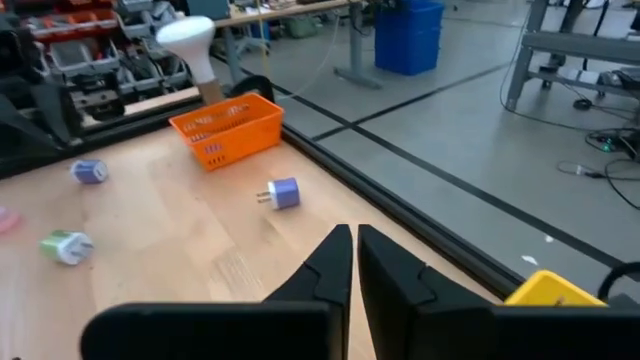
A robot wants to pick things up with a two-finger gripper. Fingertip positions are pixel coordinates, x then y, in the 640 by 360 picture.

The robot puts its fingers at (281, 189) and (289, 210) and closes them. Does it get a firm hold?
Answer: Yes

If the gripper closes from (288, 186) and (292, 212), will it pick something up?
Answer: Yes

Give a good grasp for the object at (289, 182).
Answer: [[261, 218], [305, 181]]

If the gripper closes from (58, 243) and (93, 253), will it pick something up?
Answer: Yes

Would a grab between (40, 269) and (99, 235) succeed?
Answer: Yes

